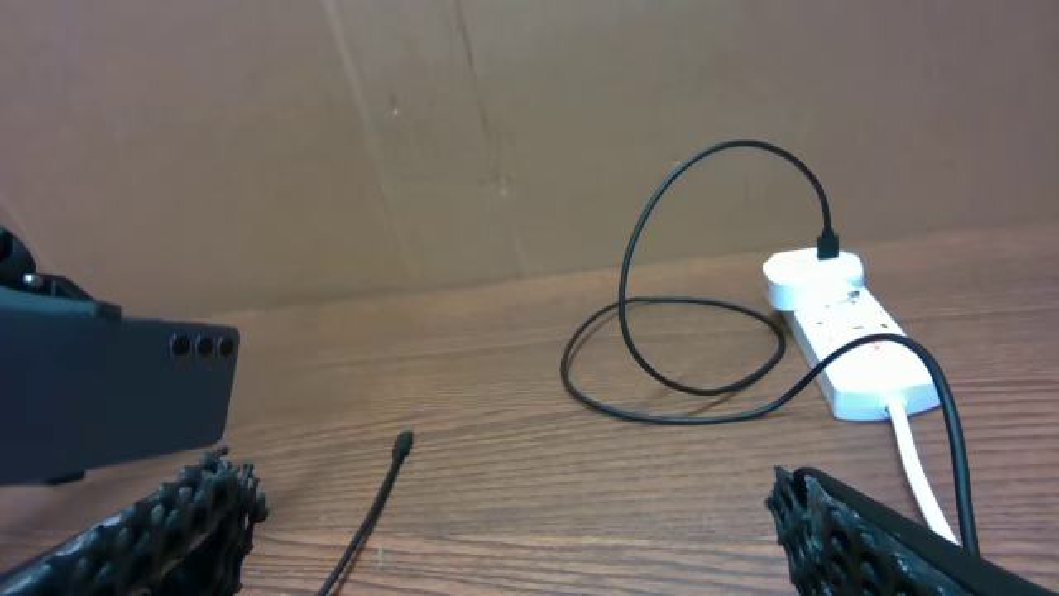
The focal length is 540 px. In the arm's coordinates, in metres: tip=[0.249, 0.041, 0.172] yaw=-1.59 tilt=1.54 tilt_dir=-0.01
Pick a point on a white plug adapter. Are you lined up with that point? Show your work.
White plug adapter: at (821, 297)
Where the gripper would land, going straight down: below the image
Error right in the image ≈ 0.197 m
Error up in the image ≈ 0.299 m
Image right, in the arm's axes = (cos(yaw), sin(yaw)) = (cos(-1.59), sin(-1.59)) = (-0.019, -1.000)
Image up, in the arm's axes = (-sin(yaw), cos(yaw)) = (1.000, -0.019)
Move = error right × image right + error up × image up = 0.197 × (-0.019, -1.000) + 0.299 × (1.000, -0.019) = (0.295, -0.203) m
Target = tip + move = (0.249, 0.041) + (0.295, -0.203) = (0.544, -0.162) m
Distance to move = √(0.295² + (-0.203)²) = 0.358 m
Lined up (within 0.02 m)? 0.358 ≥ 0.02, so no
